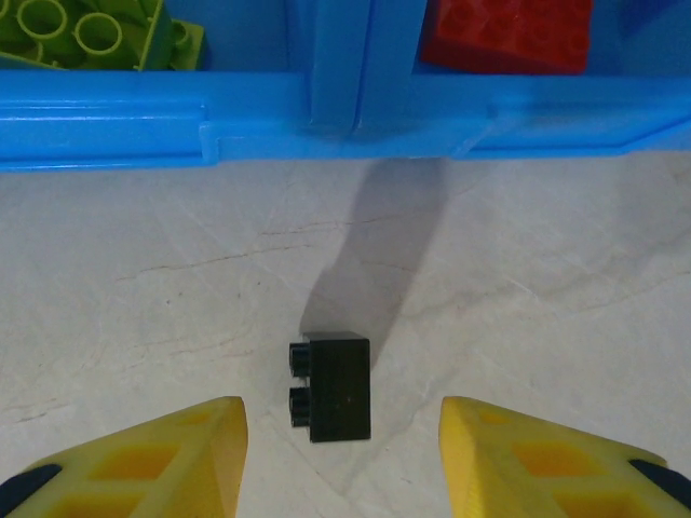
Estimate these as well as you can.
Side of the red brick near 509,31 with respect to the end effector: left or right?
right
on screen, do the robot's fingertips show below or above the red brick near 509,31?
below
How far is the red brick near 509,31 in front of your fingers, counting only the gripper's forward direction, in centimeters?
12.0 cm
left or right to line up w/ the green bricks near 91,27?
left
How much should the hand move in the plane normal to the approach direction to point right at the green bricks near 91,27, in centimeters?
left 7.6 cm and up 8.0 cm
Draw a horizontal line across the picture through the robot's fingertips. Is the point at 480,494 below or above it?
below
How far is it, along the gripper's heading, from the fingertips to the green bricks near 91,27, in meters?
0.078 m
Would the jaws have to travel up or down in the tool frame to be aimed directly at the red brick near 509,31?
up
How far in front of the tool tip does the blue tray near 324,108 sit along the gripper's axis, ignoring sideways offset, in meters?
0.049 m
